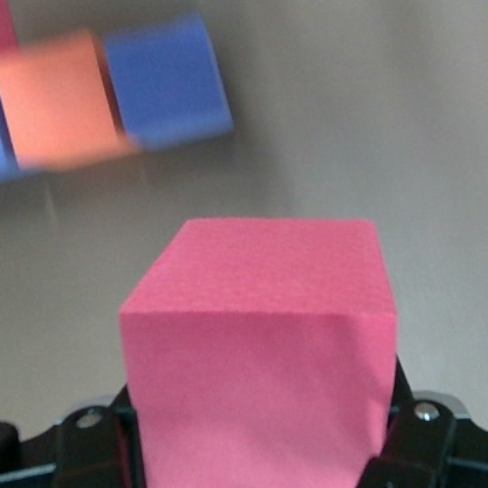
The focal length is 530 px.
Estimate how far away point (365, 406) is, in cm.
11.4
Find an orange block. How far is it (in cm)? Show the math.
Position in the image: (54, 84)
Edge pixels: (7, 117), (111, 90)
Apparent span = sqrt((111 - 7)**2 + (117 - 90)**2) = 107 px
Real span ~ 6.0 cm
Distance = focal length * real span / apparent span = 530 * 6.0 / 107 = 29.7 cm
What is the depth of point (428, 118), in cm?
37.2
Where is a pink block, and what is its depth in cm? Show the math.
Position in the image: (258, 328)
Edge pixels: (124, 355), (395, 355)
Apparent span = 395 - 124 = 271 px
Real span ~ 5.7 cm
Distance = focal length * real span / apparent span = 530 * 5.7 / 271 = 11.1 cm
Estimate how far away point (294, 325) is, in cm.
10.9
